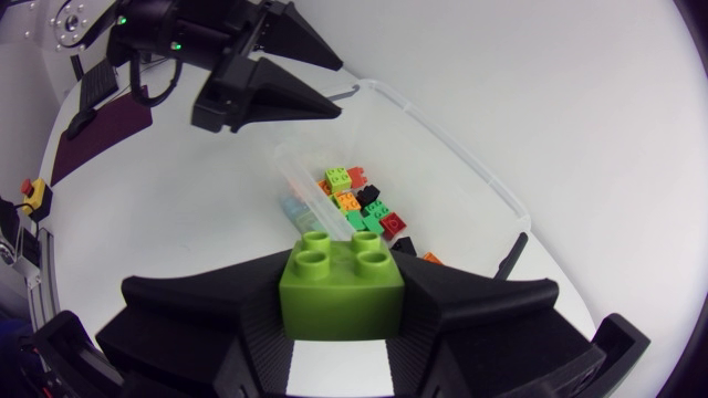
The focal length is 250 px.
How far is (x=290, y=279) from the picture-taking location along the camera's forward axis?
0.07 meters

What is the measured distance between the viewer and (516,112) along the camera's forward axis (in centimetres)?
39.7

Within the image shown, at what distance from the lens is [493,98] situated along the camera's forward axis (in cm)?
42.5

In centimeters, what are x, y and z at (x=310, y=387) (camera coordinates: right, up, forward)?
(-4.1, -24.4, 23.1)

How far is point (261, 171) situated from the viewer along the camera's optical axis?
0.42 metres

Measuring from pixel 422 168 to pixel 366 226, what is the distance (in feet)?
0.36

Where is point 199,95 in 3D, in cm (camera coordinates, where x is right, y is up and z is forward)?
(-8.2, 5.2, 12.0)

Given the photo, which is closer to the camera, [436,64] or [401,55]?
[436,64]

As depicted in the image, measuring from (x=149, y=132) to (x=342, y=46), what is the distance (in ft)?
1.94

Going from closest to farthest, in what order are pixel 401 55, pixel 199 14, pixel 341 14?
pixel 199 14 < pixel 401 55 < pixel 341 14

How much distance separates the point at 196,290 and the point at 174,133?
1.769ft

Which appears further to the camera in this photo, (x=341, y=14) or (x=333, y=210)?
(x=341, y=14)

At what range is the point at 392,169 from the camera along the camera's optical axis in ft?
1.19

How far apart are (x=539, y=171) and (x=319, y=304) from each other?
532 mm

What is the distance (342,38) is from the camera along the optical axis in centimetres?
67.5

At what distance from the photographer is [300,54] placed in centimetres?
21.7

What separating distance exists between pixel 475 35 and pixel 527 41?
112 mm

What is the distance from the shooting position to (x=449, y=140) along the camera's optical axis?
277 millimetres

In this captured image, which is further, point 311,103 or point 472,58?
point 472,58

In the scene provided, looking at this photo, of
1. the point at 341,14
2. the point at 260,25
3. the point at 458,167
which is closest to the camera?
the point at 260,25

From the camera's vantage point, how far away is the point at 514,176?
45.3 cm

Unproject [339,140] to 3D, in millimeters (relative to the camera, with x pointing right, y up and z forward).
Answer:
(-7, 67, 367)

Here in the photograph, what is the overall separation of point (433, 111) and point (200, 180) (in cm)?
52.4
